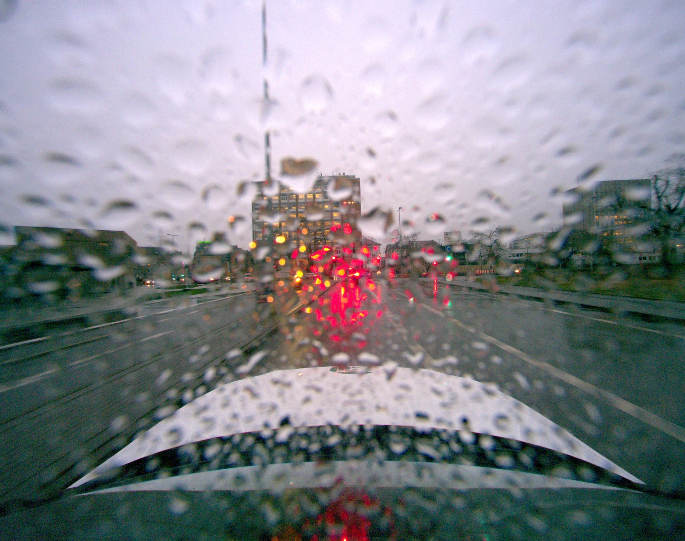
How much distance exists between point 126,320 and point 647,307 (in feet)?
58.8

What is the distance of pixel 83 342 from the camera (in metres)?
6.18

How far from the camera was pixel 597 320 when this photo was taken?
741 cm

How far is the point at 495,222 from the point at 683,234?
59352 mm

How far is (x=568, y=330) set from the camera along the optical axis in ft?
20.7

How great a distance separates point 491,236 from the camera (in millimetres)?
25258

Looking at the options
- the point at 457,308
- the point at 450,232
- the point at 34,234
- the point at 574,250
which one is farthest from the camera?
the point at 574,250

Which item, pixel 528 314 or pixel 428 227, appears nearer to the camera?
pixel 528 314

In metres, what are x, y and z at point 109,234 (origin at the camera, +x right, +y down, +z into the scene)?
(-30.28, -4.27, 32.61)

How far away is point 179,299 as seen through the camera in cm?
1603

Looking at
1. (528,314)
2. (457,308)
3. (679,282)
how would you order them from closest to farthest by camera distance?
(528,314)
(457,308)
(679,282)

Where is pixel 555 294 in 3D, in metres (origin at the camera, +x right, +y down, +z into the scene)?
(10.44, 1.28, 12.86)

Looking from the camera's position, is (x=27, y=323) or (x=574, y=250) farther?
(x=574, y=250)

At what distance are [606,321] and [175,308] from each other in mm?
16140

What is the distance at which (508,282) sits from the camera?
20059mm

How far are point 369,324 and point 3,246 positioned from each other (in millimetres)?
35895

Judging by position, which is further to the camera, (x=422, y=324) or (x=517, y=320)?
(x=517, y=320)

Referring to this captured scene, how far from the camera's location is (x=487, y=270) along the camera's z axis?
44049mm

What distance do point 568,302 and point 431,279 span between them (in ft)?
54.6

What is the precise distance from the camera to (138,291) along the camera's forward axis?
14452 millimetres

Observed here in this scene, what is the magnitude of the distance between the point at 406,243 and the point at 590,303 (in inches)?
965

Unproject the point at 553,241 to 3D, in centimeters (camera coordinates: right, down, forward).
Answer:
(5385, -702, 6702)

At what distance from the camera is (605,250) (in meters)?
65.7
